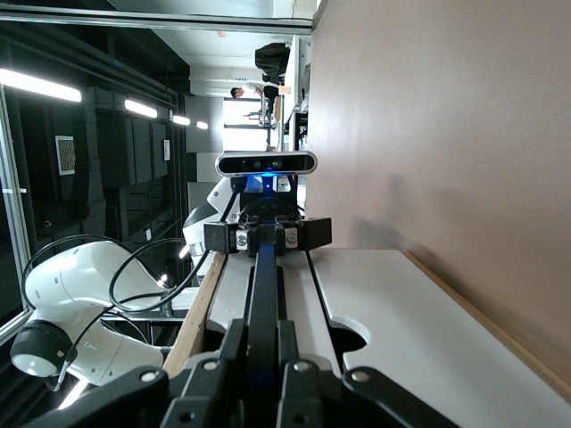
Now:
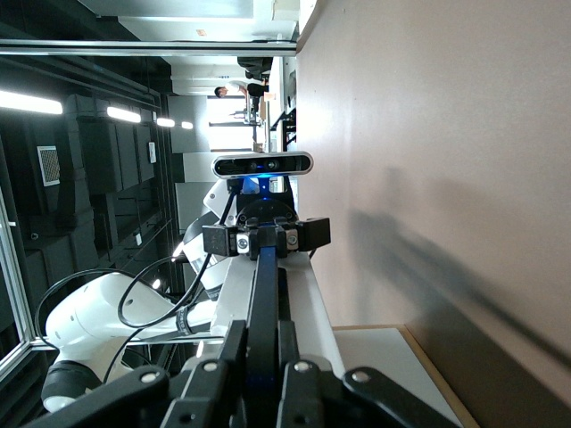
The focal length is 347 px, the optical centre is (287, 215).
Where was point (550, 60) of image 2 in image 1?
out of view
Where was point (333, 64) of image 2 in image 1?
[346, 19]
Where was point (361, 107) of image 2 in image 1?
[371, 43]
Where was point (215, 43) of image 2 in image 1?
[231, 19]
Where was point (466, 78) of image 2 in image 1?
out of view
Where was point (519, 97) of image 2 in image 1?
out of view
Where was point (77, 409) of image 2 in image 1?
on the gripper
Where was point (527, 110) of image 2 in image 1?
out of view
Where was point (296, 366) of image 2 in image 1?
on the gripper
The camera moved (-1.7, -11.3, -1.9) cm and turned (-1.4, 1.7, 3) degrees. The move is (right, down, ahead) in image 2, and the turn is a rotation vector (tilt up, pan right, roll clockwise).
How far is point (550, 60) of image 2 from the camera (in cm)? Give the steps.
Match in image 1: out of view, so can't triangulate
Depth ≈ 19.1 cm
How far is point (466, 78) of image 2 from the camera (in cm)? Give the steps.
Match in image 1: out of view, so can't triangulate
Depth ≈ 27.0 cm
